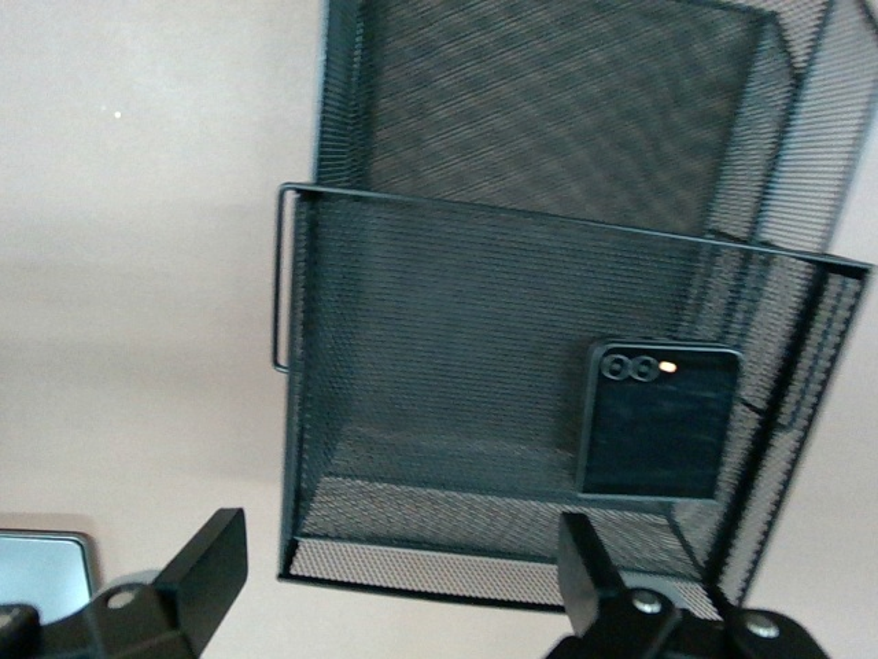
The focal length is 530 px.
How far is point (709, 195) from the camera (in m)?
0.362
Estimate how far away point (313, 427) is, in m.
0.298
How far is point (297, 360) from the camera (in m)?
0.255
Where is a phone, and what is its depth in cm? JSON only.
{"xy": [660, 398], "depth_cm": 25.5}
